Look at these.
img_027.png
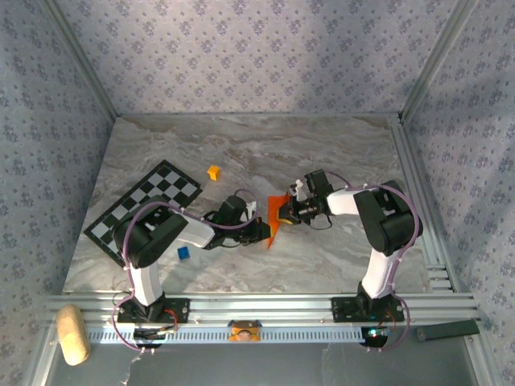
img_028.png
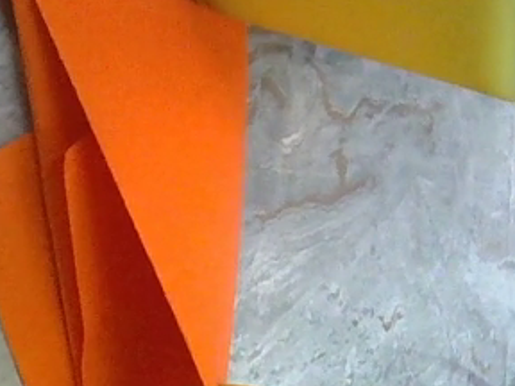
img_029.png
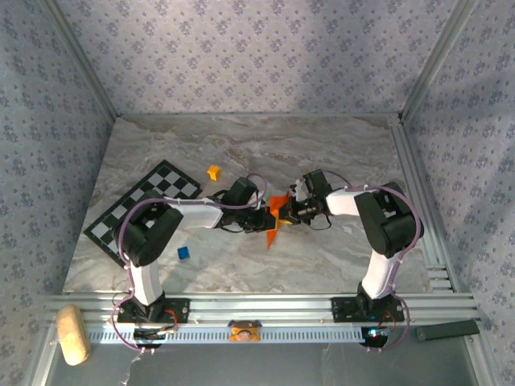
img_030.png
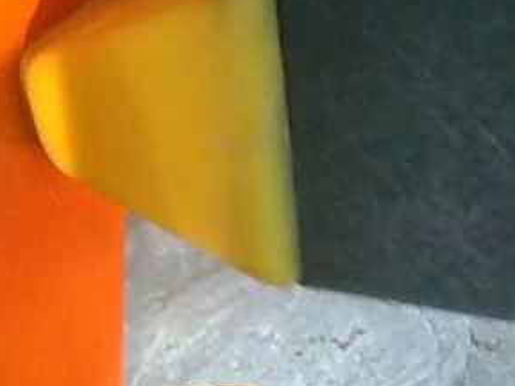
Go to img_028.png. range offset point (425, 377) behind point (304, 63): 8 cm
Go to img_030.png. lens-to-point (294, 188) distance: 7 cm
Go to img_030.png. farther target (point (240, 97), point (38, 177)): point (38, 177)
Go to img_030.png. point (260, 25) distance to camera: 6 cm
